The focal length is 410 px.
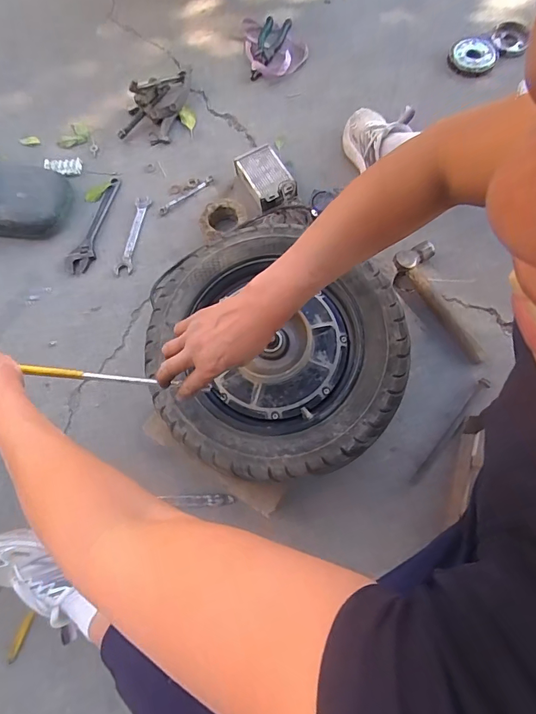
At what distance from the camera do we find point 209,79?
1.005m

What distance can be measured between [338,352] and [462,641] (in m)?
0.477

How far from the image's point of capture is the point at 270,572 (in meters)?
0.209

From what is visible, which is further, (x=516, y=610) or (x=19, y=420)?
(x=19, y=420)

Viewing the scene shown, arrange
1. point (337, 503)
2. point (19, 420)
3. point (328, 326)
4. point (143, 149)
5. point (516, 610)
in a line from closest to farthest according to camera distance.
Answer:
point (516, 610)
point (19, 420)
point (328, 326)
point (337, 503)
point (143, 149)

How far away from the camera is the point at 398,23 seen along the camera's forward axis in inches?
41.13

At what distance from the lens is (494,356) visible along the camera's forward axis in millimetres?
753

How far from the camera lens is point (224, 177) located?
93.0cm

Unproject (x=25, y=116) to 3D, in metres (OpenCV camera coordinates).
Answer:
(-0.594, -0.589, 1.015)

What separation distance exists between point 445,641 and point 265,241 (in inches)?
22.91

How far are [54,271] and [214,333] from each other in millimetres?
619

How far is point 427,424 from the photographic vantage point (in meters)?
0.733

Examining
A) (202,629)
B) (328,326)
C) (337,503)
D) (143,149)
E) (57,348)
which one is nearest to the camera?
(202,629)

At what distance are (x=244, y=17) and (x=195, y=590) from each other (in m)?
1.321

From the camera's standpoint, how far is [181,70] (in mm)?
1006

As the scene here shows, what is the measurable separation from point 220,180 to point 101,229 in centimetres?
28.3

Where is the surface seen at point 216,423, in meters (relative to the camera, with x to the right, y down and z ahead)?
(-0.075, 0.097, 0.601)

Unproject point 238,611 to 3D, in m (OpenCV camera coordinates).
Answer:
(-0.014, 0.119, 0.194)

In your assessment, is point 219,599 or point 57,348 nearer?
point 219,599

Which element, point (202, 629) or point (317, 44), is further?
point (317, 44)

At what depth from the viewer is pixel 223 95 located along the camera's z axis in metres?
0.991

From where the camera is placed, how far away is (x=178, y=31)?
1086 mm

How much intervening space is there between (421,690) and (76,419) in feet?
2.533
